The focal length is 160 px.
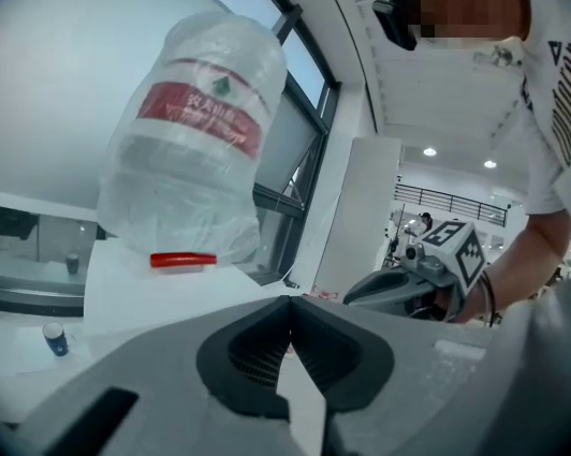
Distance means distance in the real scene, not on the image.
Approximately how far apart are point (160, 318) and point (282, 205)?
3.641 ft

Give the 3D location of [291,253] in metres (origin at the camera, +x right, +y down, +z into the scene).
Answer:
(0.056, 0.248, 1.549)

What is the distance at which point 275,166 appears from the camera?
1.24 meters

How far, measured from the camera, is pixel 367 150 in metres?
1.23

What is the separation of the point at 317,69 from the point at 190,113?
185.3cm

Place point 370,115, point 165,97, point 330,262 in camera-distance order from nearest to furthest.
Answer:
point 165,97, point 330,262, point 370,115

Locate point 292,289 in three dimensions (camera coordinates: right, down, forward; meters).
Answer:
(0.063, 0.568, 1.459)

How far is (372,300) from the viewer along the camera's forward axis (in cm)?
16.2

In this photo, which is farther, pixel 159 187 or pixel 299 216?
pixel 299 216

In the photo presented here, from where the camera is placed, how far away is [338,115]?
1.40 m

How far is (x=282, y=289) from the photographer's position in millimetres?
1411

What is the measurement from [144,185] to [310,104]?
4.552ft

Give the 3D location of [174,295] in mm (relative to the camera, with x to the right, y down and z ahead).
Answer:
(-159, 99, 200)

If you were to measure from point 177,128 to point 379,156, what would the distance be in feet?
4.75

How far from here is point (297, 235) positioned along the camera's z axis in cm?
152.5

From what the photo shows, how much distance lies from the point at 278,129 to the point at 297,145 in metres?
0.30

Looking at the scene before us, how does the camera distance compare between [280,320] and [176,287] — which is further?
[176,287]

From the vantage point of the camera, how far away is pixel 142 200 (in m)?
0.17

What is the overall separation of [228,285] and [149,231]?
0.539ft

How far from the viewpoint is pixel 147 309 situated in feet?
0.51

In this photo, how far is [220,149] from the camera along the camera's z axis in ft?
0.65

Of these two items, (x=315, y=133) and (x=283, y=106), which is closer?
(x=283, y=106)

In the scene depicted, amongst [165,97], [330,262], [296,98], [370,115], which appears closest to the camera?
[165,97]
